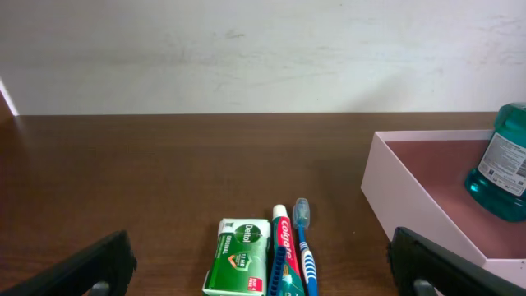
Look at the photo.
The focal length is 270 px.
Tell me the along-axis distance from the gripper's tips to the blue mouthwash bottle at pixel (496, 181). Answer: 20.7 centimetres ahead.
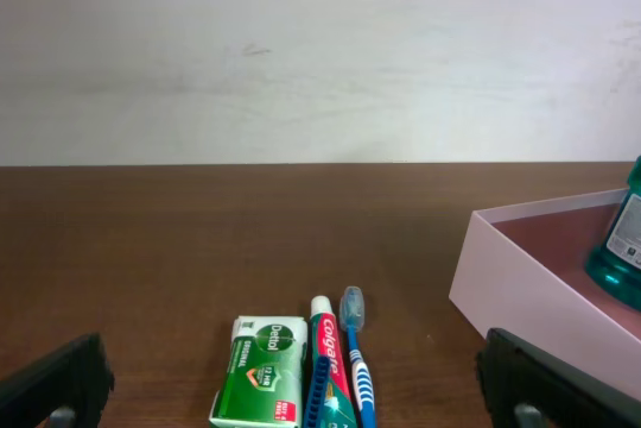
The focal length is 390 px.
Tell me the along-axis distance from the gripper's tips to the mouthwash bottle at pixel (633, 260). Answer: 20.7 centimetres ahead.
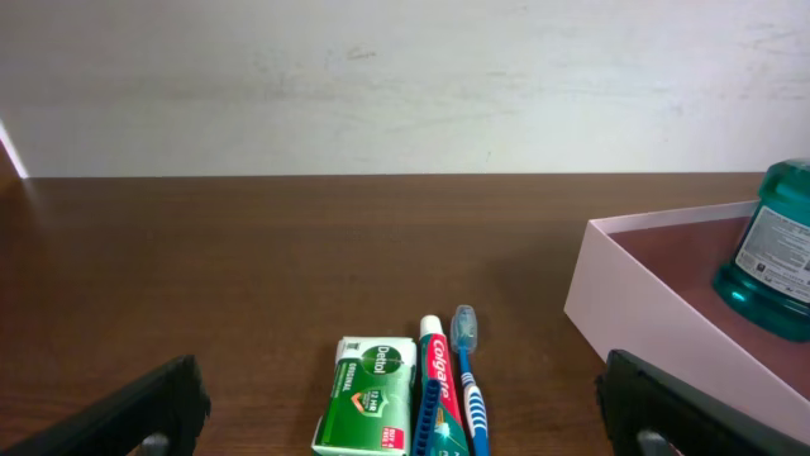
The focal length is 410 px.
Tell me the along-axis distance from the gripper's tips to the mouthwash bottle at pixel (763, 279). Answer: 20.7 centimetres ahead.
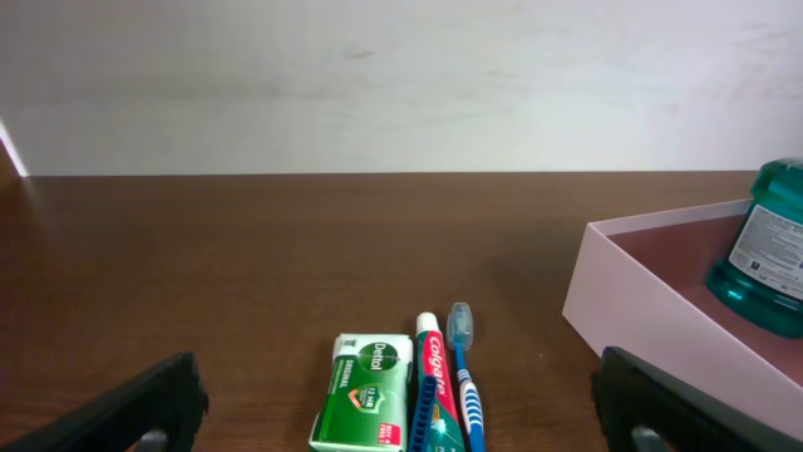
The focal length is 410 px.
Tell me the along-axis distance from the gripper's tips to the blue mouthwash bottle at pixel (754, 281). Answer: 20.8 centimetres ahead.
